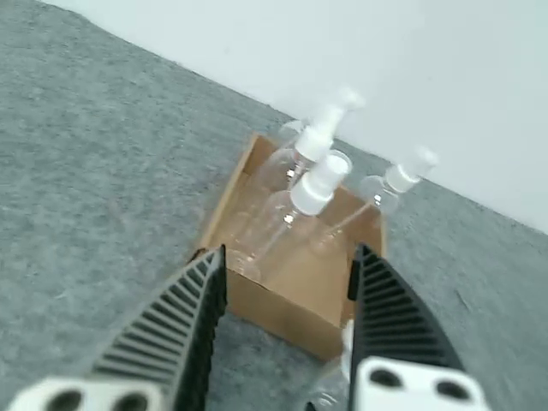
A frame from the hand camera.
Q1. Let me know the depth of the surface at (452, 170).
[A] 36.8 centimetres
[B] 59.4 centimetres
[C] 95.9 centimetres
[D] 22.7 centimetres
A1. B

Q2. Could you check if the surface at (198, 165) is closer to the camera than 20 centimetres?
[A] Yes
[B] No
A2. B

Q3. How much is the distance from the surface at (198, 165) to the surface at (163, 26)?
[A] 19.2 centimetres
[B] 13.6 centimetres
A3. A

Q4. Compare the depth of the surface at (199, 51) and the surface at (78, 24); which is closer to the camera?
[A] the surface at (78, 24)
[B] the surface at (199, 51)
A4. A

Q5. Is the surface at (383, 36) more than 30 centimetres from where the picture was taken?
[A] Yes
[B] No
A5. A

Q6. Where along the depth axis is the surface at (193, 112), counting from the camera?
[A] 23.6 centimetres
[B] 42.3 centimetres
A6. B

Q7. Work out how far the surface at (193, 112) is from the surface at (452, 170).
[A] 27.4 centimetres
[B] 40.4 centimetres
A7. B

